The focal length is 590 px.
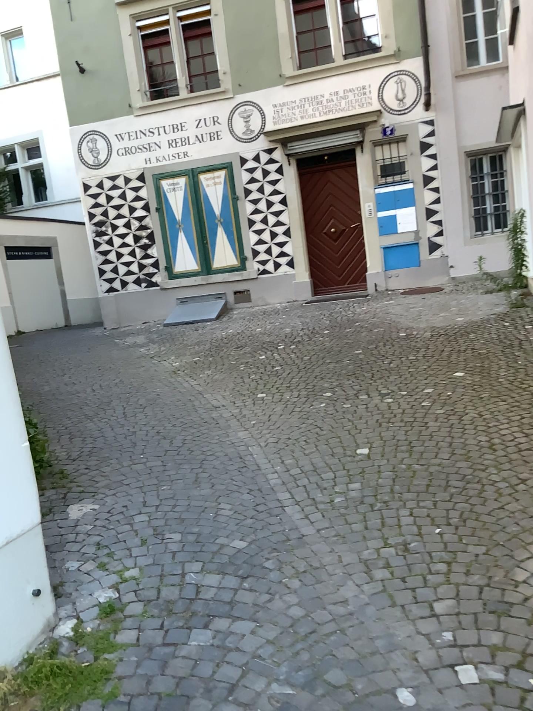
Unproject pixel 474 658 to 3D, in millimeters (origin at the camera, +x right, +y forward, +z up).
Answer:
(644, 1816, -954)

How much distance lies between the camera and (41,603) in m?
2.03

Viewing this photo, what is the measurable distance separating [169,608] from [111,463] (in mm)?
1692

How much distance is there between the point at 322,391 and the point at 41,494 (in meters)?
2.34

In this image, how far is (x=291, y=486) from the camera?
324 cm

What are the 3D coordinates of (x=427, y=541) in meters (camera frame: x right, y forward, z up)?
(0.68, 2.49, -0.82)

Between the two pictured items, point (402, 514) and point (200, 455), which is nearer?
point (402, 514)

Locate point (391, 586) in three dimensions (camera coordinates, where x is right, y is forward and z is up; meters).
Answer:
(0.48, 2.24, -0.90)

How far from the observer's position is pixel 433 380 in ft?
14.9

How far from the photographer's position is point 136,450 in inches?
157

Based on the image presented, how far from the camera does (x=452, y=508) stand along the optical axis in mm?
2713

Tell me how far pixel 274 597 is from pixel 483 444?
5.45ft

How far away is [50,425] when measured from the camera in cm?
473

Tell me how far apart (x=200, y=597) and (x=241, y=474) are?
4.01ft

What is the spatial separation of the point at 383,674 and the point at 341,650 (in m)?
0.17

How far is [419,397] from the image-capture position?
425 centimetres

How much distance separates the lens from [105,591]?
2.32 m

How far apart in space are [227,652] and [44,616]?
65 cm

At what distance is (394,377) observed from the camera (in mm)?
4777
